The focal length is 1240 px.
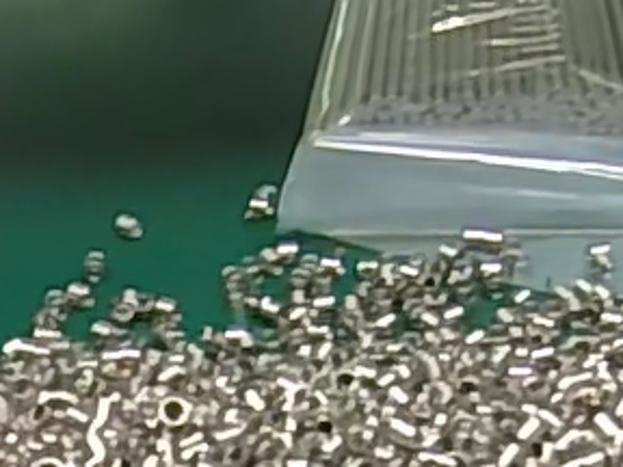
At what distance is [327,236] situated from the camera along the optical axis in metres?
0.580

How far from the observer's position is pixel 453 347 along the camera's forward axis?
19.53 inches

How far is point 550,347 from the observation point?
0.491 meters

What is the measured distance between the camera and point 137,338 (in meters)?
0.532

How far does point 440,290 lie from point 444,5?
0.236 metres

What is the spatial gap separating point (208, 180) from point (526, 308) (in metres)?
0.206

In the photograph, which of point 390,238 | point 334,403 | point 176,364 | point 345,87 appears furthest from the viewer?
point 345,87

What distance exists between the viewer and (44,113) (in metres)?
0.749

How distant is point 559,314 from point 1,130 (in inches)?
14.89

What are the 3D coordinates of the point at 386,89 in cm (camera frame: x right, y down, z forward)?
(3.9, -7.5, 64.5)

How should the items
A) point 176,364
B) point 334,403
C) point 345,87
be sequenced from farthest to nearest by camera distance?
point 345,87
point 176,364
point 334,403

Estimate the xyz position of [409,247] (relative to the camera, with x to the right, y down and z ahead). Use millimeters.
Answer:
(45, 6, 567)

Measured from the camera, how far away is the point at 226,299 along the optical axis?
55.5 centimetres

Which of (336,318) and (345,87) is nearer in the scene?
(336,318)

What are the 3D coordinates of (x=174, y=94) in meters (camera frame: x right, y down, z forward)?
(-0.081, -0.083, 0.746)

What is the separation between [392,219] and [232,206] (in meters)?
0.088

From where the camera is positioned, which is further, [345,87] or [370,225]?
[345,87]

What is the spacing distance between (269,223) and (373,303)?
0.292 feet

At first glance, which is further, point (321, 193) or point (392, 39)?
point (392, 39)

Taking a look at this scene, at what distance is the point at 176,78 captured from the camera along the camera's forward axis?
2.492ft

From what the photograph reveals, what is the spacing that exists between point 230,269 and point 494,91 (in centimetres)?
16.9

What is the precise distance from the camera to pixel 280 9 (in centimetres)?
81.6

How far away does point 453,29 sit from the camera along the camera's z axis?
0.681 m
